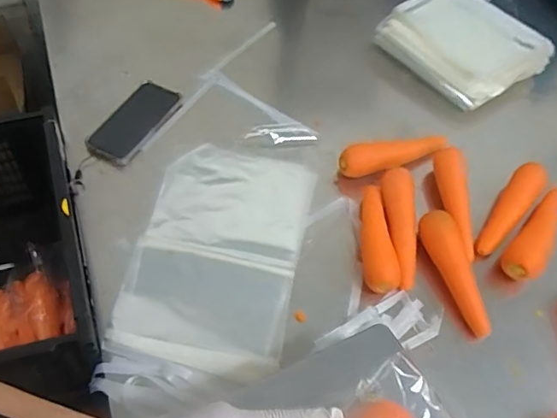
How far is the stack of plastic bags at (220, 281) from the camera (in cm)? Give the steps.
Opposite edges: (212, 145), (152, 415)
True span parallel to the image plane ≈ 36.2 cm
Span in the image = √((212 − 152)² + (415 − 145)²) = 277 px
Focal length ≈ 510 px
Depth = focal length × true span ÷ span in the image = 510 × 36.2 ÷ 277 = 66.6 cm
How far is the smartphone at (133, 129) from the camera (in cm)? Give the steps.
Opposite edges: (98, 159), (168, 89)
True span parallel to the image plane ≈ 15.4 cm
Span in the image = √((168 − 98)² + (159 − 89)²) = 99 px
Depth = focal length × true span ÷ span in the image = 510 × 15.4 ÷ 99 = 79.3 cm
